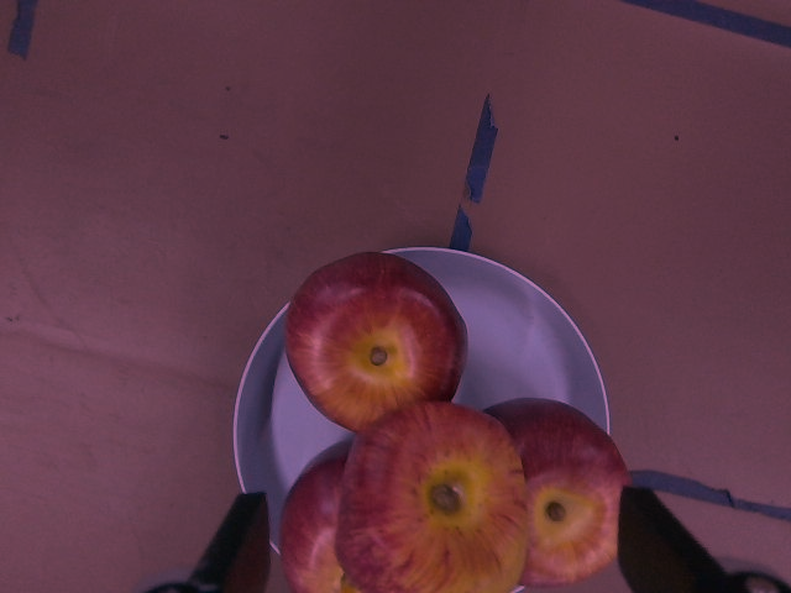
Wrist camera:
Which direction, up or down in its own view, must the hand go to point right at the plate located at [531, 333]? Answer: Up.
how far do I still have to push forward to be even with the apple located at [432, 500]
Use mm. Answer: 14 millimetres.
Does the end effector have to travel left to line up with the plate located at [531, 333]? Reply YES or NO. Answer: NO.
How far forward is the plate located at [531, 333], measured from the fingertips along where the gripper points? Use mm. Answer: 129 millimetres.
